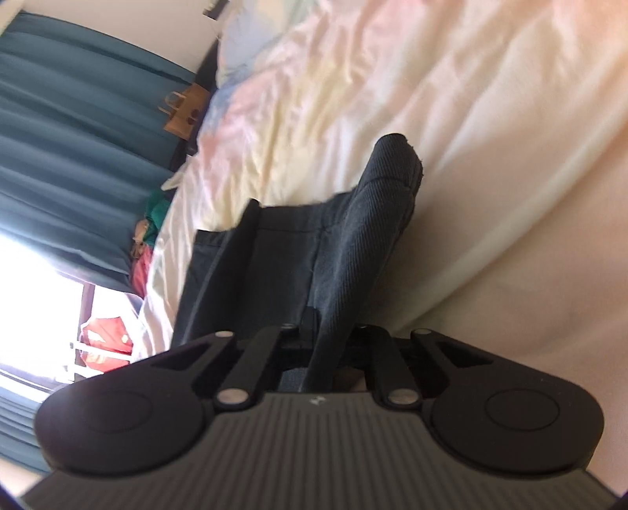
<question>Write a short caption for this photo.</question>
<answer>Gripper pinching dark fabric on a bed</answer>
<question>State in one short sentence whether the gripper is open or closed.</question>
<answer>The gripper looks closed on the fabric.</answer>
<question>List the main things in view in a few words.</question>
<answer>Gripper, dark cloth, pale bedding, blue curtain, paper bag</answer>
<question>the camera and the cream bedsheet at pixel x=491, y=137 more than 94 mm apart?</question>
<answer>Yes.</answer>
